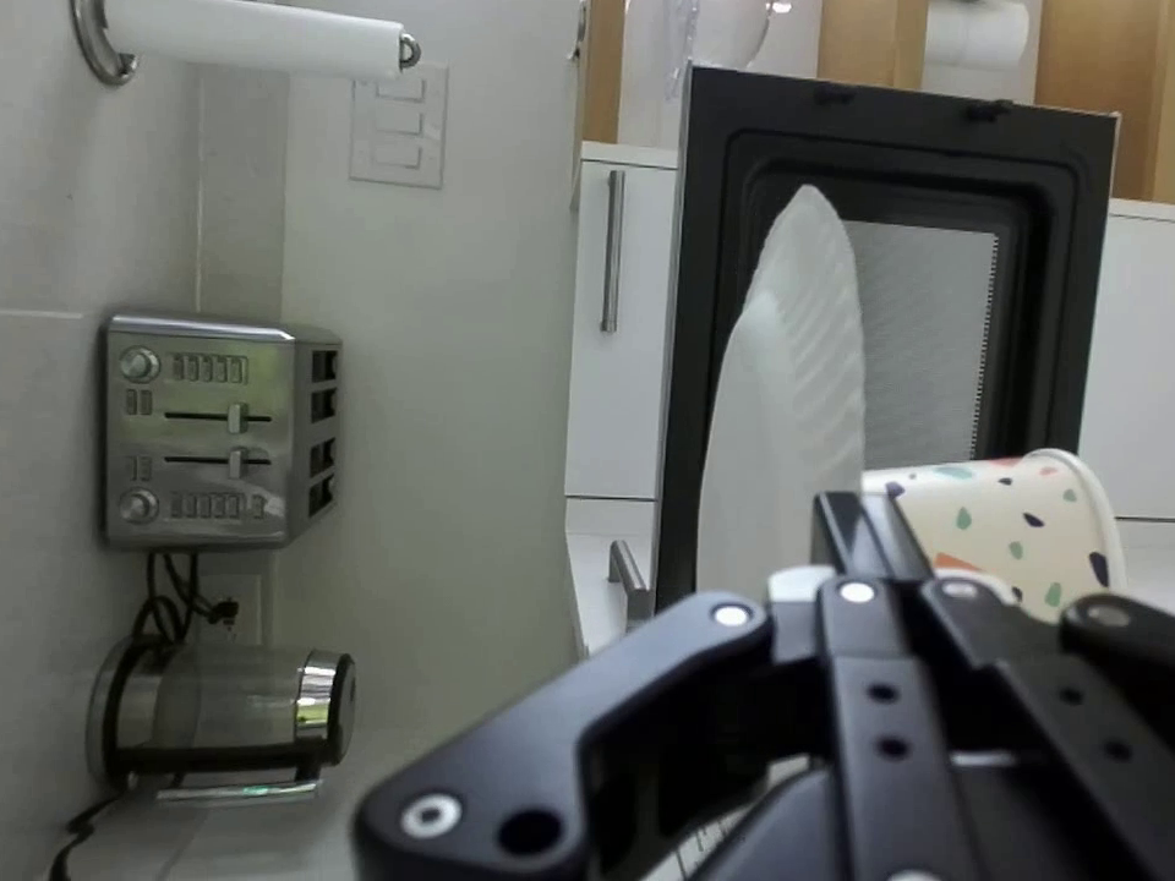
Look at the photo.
Input: Suppose the paper roll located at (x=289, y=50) gets nudged to the right in the picture; would it end up more centred? Answer in JSON.
Output: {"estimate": "yes"}
Input: Does dragging the toaster leftward take it away from the middle of the image? Answer in JSON.
Output: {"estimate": "yes"}
Input: Scanning the photo from its right edge to its left, does the centre come before or after the toaster? Answer in JSON.
Output: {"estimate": "before"}
Input: If we cropped this photo down to only its left half, would the paper roll still be in it? Answer in JSON.
Output: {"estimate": "yes"}
